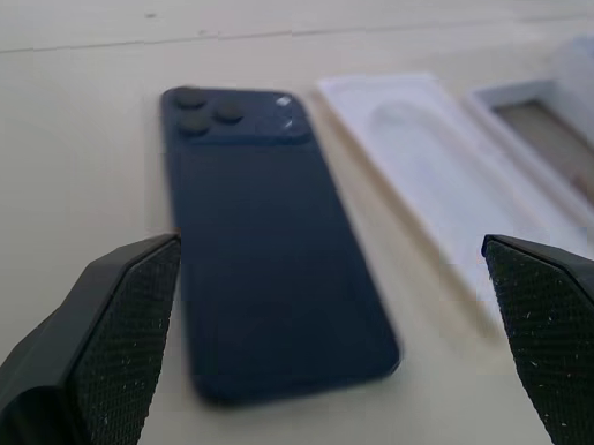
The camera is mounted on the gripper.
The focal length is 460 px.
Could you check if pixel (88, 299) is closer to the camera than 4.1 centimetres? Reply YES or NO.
NO

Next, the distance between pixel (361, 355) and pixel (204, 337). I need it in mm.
About 54 millimetres.

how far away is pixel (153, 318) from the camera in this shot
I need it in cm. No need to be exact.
Looks like 8 centimetres.

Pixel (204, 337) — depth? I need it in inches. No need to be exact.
I'd say 6 inches.

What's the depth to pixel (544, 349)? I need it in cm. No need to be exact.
Around 8 centimetres.

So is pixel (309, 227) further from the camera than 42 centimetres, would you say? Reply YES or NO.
NO

